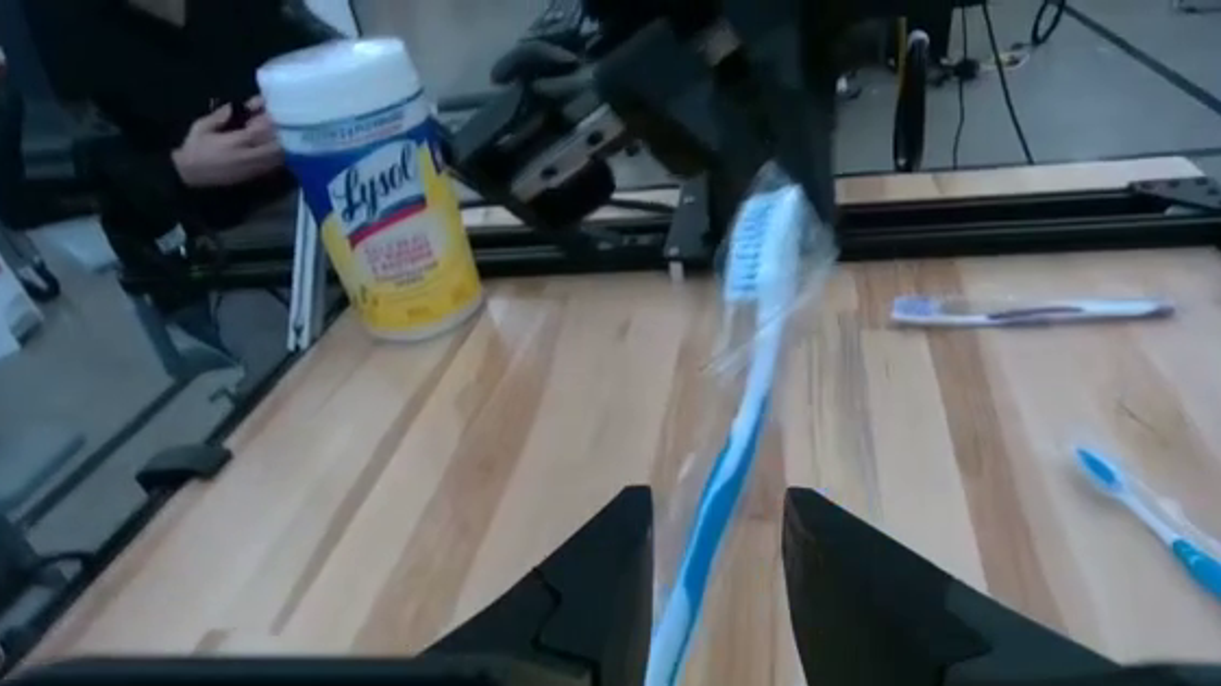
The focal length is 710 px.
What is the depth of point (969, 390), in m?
0.44
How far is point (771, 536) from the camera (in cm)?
37.4
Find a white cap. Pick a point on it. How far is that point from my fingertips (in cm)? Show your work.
Where the fingertips would meet: pixel (720, 514), depth ≈ 10.9 cm
White cap: pixel (334, 79), depth ≈ 47.1 cm
Forward = object depth − fingertip depth = 47.1 − 10.9 = 36.2 cm
Right of the fingertips ≈ -22.4 cm
Down from the fingertips ≈ -22.9 cm
Distance = √(forward² + right² + down²) = √(36.2² + (-22.4)² + (-22.9)²) = 48.3 cm
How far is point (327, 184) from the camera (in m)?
0.50
